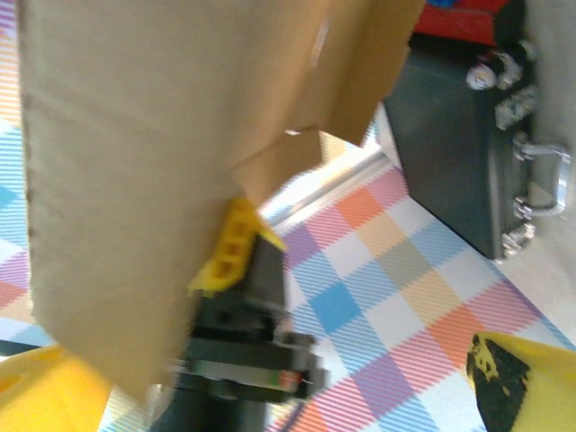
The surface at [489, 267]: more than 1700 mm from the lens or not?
no
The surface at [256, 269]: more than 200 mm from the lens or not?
no
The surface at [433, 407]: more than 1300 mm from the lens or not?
no
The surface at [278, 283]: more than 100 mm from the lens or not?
yes
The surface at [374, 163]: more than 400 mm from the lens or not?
yes
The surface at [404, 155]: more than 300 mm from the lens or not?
yes
